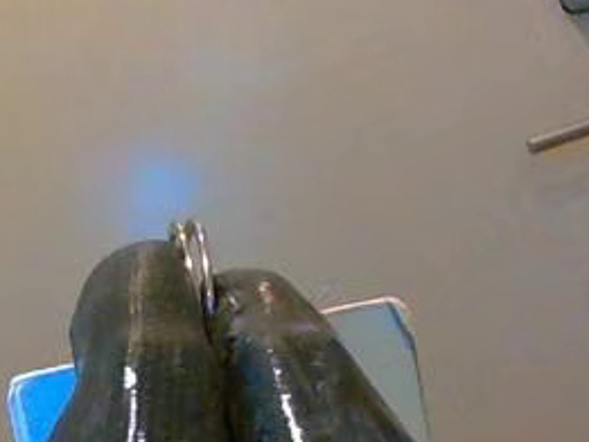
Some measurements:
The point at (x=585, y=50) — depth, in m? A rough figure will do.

I'd estimate 0.99 m.

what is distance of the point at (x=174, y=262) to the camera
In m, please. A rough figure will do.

That's 0.09 m.

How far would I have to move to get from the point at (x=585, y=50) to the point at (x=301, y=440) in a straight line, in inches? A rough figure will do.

Close to 39 in.

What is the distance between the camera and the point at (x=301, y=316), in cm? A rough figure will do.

Depth: 8 cm.

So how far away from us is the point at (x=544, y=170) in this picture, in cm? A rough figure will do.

Depth: 98 cm.

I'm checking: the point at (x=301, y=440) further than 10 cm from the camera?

No

